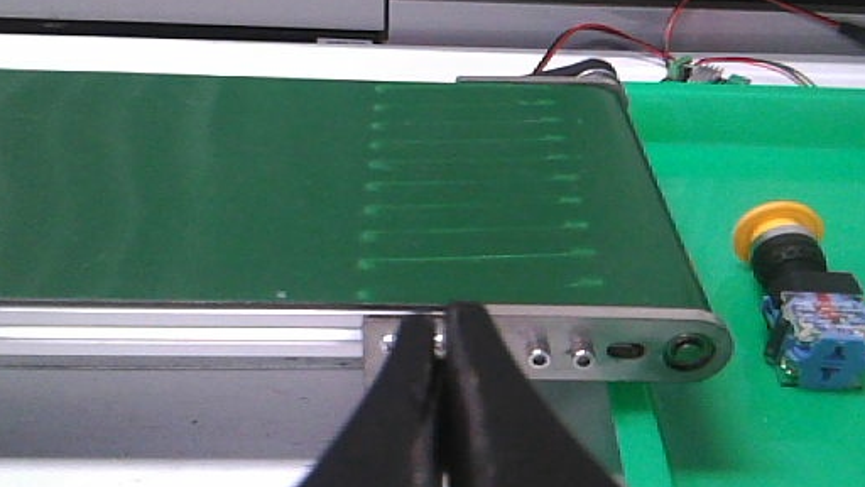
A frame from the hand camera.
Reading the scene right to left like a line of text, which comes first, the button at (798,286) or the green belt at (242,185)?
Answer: The button
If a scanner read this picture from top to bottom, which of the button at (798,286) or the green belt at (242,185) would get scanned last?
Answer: The button
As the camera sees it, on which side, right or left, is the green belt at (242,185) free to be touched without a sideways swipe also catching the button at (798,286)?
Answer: Left
